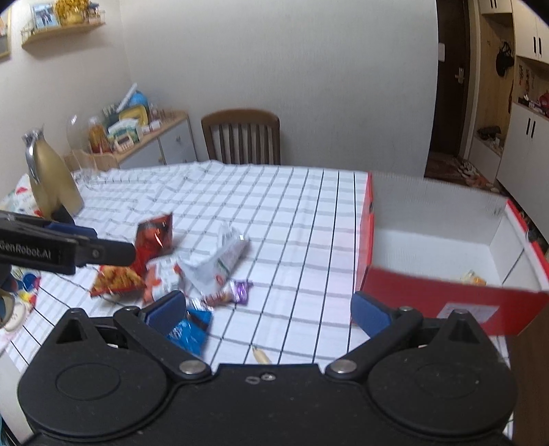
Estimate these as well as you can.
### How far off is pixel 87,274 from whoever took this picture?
around 359 mm

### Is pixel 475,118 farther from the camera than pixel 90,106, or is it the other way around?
pixel 475,118

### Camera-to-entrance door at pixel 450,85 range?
around 1740 mm

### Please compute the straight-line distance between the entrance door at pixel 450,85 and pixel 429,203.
around 2536 mm

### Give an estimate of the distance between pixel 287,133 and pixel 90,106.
around 928 mm

